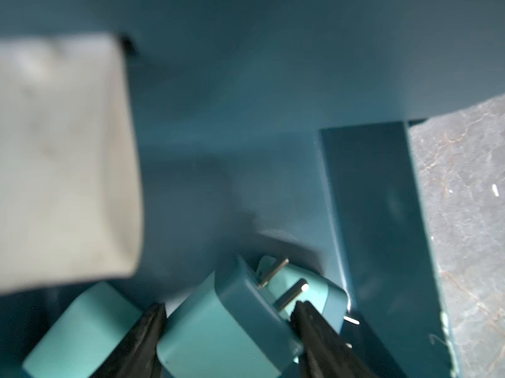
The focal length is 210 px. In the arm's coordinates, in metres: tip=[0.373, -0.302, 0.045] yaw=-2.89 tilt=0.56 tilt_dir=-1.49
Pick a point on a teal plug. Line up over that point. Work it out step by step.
Teal plug: pixel (223, 320)
Going straight down, the gripper lands at: (229, 310)
Error right in the image ~ -0.004 m
Error up in the image ~ 0.005 m (as if seen from straight overhead; perspective puts the point's pixel below the landing spot)
Image right, in the arm's axes = (cos(yaw), sin(yaw)) = (cos(-2.89), sin(-2.89)) = (-0.969, -0.249)
Image up, in the arm's axes = (-sin(yaw), cos(yaw)) = (0.249, -0.969)
Move = error right * image right + error up * image up = -0.004 * (-0.969, -0.249) + 0.005 * (0.249, -0.969) = (0.005, -0.004) m
New position = tip + move = (0.373, -0.302) + (0.005, -0.004) = (0.378, -0.306) m
Distance to move = sqrt(0.005**2 + (-0.004)**2) = 0.006 m
Lined up before the move (within 0.02 m)? 0.006 < 0.02, so yes
